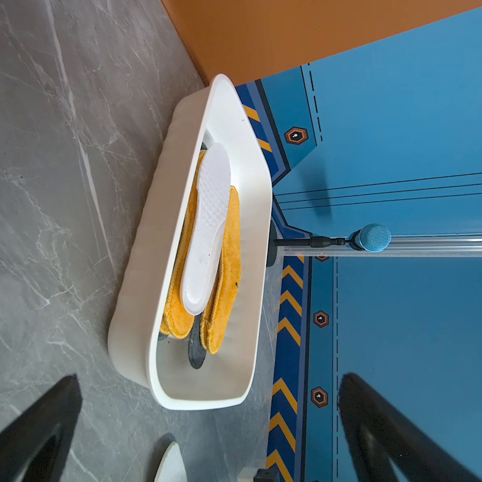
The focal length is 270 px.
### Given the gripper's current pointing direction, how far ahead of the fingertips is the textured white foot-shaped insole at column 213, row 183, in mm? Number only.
281

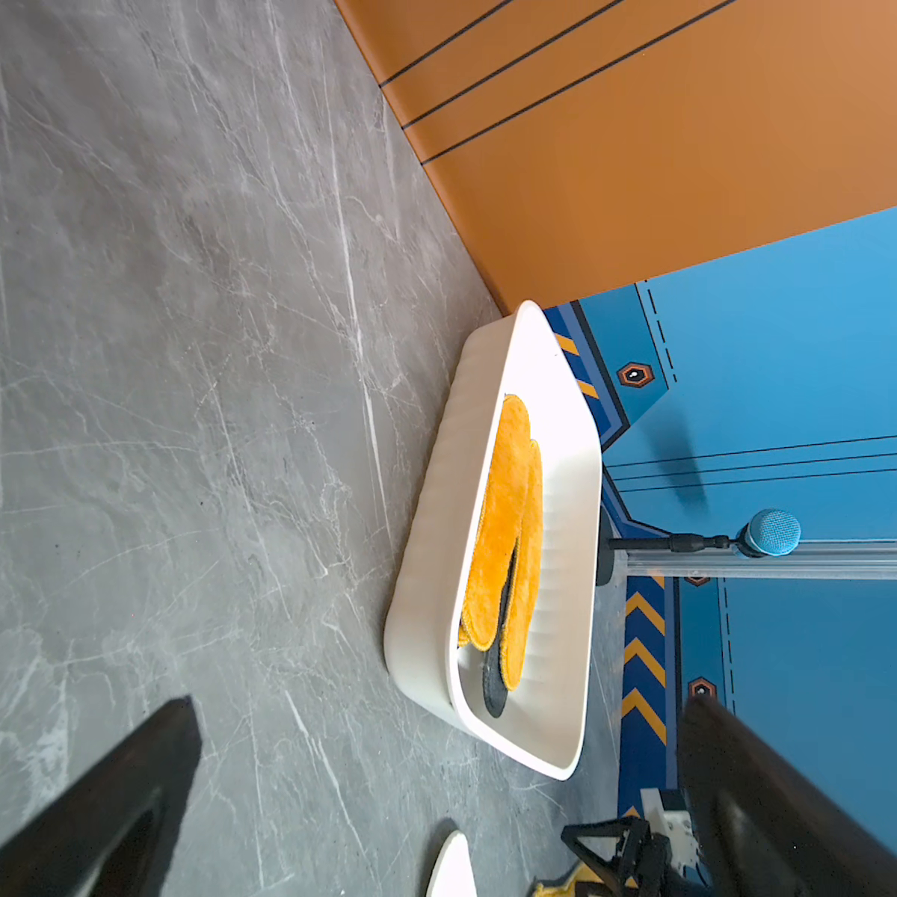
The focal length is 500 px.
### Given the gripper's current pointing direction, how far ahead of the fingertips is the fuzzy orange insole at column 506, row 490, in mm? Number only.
311

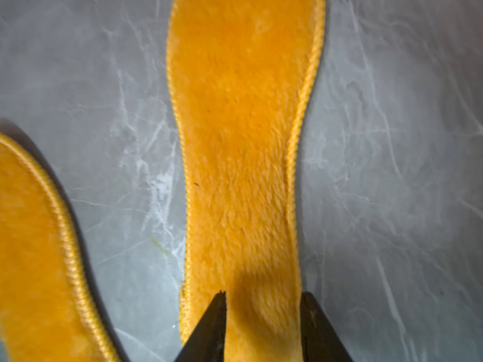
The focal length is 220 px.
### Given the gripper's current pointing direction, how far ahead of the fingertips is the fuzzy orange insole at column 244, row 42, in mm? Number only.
64

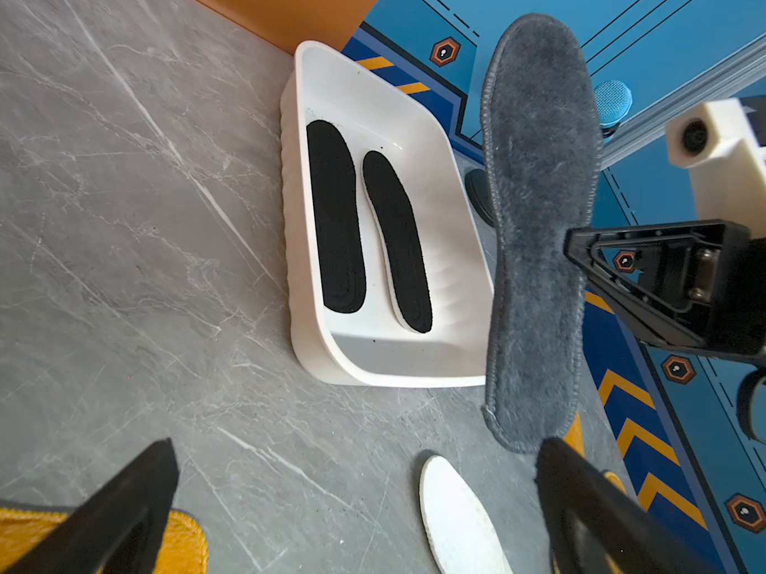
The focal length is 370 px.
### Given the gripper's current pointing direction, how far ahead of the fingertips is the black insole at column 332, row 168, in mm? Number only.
360

